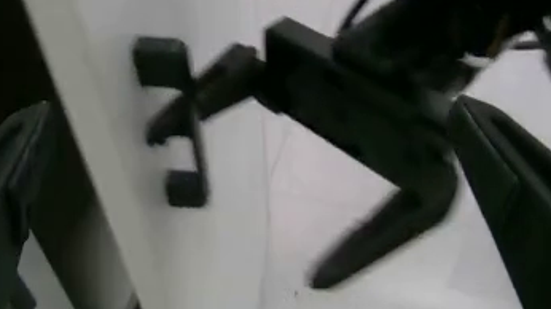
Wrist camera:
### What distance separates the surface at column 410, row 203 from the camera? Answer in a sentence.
The surface at column 410, row 203 is at a depth of 0.249 m.

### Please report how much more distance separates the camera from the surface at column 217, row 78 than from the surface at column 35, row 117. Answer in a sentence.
The camera's distance to the surface at column 217, row 78 is greater than its distance to the surface at column 35, row 117 by 0.145 m.

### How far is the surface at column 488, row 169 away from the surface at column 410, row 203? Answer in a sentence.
The surface at column 410, row 203 lies at a distance from the surface at column 488, row 169 of about 0.135 m.

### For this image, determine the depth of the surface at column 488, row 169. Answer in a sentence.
The estimated depth of the surface at column 488, row 169 from the camera is 0.116 m.

